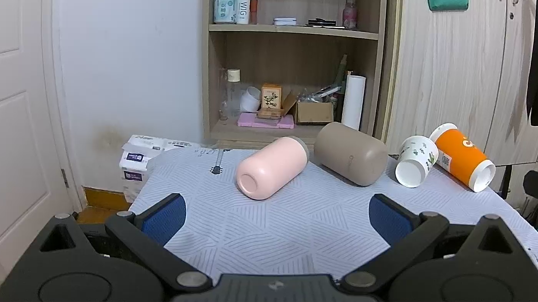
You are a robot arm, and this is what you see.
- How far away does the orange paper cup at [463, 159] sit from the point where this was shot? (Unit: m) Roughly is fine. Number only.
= 0.42
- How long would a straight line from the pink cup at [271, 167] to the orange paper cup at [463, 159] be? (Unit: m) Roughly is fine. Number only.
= 0.34
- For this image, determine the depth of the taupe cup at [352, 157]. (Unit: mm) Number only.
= 409
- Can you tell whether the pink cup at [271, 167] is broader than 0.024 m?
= yes
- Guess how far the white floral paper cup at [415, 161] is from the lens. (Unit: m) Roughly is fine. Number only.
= 0.41
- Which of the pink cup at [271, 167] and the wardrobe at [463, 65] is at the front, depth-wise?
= pink cup
